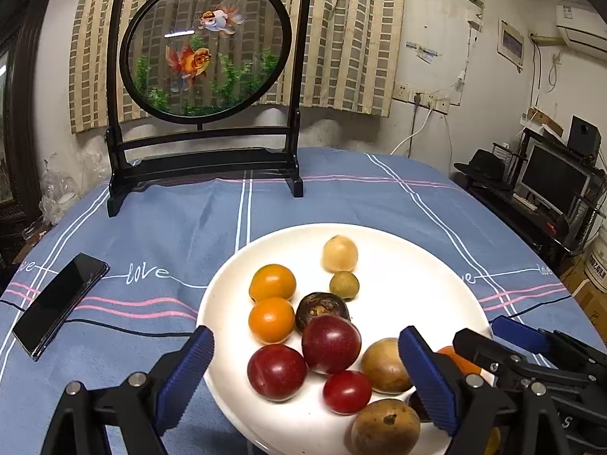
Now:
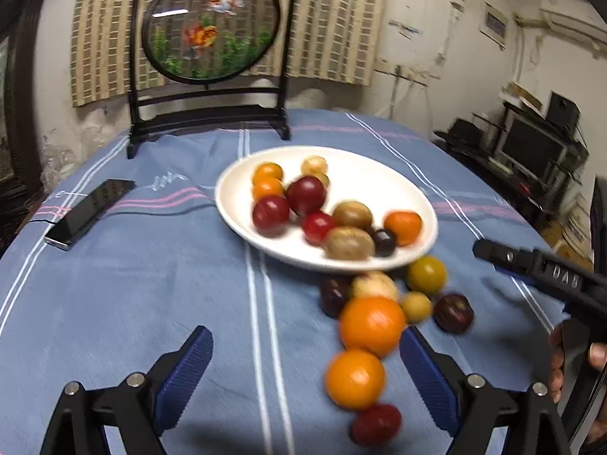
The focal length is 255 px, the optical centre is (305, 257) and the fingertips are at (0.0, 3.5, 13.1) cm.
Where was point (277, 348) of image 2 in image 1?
out of view
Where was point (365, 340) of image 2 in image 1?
out of view
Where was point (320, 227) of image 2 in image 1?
[348, 401]
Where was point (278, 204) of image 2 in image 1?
[288, 364]
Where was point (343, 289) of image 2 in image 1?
out of view
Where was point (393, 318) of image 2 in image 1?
out of view
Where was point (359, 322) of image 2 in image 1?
out of view
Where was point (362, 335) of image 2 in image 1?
out of view
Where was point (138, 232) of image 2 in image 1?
[105, 359]
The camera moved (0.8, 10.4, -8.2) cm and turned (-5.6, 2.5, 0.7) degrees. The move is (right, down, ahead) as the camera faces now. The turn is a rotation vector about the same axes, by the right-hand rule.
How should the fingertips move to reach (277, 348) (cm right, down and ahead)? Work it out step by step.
Match in image 1: out of view, so can't triangulate
Estimated depth: about 17.3 cm
Right of the camera: about -2.0 cm
Down from the camera: about 6.5 cm
Offset = (right, down, depth) - fingertips = (-2.0, 6.5, 17.3) - (0.0, 3.5, 13.1) = (-2.0, 3.0, 4.2) cm
Would the fingertips close on that exact spot? no
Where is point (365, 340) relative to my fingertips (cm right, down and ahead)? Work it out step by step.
Match in image 1: out of view, so can't triangulate
Estimated depth: about 14.9 cm
Right of the camera: about 3.8 cm
Down from the camera: about 5.2 cm
Offset = (right, down, depth) - fingertips = (3.8, 5.2, 14.9) - (0.0, 3.5, 13.1) = (3.8, 1.7, 1.8) cm
Would the fingertips close on that exact spot? no
